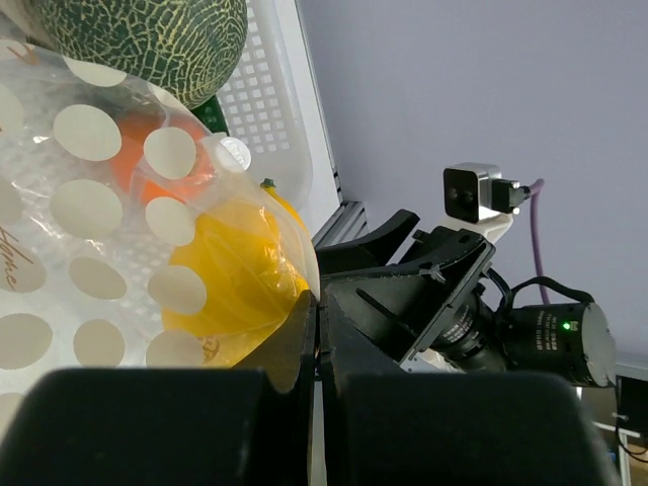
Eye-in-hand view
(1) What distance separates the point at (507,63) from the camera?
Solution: Estimated at 52.2 cm.
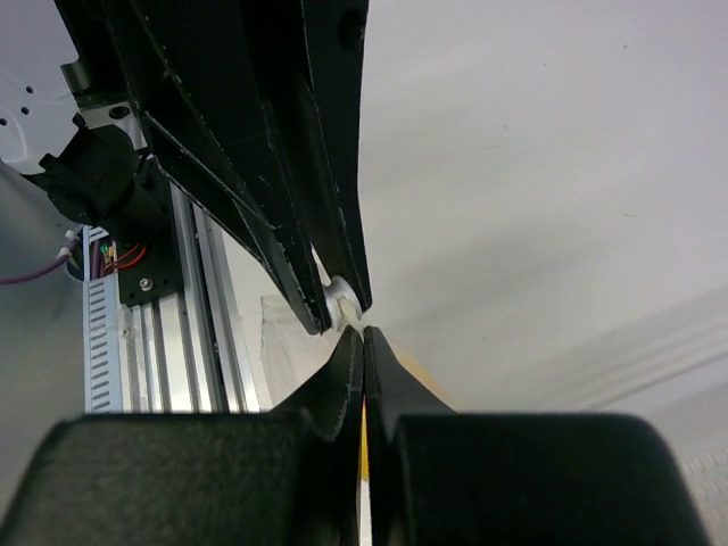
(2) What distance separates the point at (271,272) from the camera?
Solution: Estimated at 13.1 cm.
